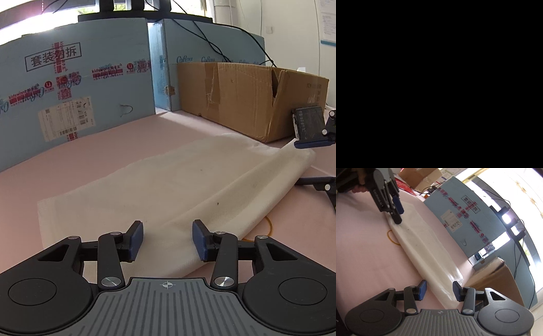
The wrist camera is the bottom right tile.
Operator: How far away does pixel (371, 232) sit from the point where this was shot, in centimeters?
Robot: 13.8 cm
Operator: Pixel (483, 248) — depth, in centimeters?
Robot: 48.4 cm
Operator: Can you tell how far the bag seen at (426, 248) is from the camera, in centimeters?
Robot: 23.4 cm
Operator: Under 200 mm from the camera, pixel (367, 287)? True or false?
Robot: true
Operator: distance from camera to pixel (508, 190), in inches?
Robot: 80.6 in
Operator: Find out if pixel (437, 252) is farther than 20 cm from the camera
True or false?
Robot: true
